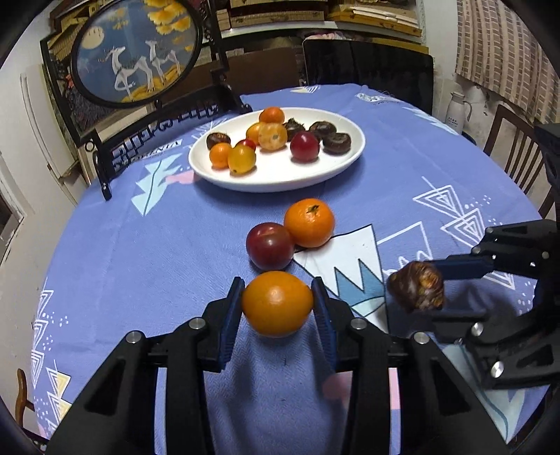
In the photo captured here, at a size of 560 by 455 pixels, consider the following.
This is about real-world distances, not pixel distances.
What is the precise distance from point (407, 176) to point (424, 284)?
0.195 meters

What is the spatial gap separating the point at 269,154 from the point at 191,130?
0.287 metres

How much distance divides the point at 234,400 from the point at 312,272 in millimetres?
122

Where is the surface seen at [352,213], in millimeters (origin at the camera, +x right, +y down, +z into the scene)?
(79, -18, 216)

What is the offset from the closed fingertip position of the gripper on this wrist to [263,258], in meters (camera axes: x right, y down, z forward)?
(-0.010, -0.013, 0.031)

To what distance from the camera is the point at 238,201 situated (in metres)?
0.250

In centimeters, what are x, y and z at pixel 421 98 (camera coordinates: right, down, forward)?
(106.0, -96.6, 108.4)

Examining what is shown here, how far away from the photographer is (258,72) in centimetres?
94.4

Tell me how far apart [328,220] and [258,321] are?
0.356ft

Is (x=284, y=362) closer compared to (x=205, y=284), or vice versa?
(x=284, y=362)

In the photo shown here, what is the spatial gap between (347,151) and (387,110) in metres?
0.263

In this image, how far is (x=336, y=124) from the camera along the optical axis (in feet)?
1.052

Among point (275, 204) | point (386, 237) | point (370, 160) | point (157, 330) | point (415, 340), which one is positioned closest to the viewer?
point (415, 340)

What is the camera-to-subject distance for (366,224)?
20.4 centimetres

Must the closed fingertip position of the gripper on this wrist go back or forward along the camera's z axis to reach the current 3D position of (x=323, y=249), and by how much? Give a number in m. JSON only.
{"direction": "forward", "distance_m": 0.060}

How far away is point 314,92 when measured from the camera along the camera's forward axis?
1.776ft

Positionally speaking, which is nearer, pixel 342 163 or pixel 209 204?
pixel 342 163

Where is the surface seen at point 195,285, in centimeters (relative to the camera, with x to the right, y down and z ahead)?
(-7.4, 5.0, 18.3)

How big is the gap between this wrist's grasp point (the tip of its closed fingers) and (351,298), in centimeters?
6.8

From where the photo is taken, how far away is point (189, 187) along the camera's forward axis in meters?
0.285

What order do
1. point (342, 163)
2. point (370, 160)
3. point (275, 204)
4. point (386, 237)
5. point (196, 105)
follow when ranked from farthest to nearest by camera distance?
point (196, 105) → point (370, 160) → point (275, 204) → point (342, 163) → point (386, 237)

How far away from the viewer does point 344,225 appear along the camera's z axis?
207mm

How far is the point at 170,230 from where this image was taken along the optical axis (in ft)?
0.771

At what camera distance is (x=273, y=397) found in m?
0.114

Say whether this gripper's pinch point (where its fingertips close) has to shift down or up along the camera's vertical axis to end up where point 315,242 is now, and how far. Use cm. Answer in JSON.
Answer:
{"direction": "up", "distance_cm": 2.4}

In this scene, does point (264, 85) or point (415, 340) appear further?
point (264, 85)

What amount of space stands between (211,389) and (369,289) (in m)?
0.145
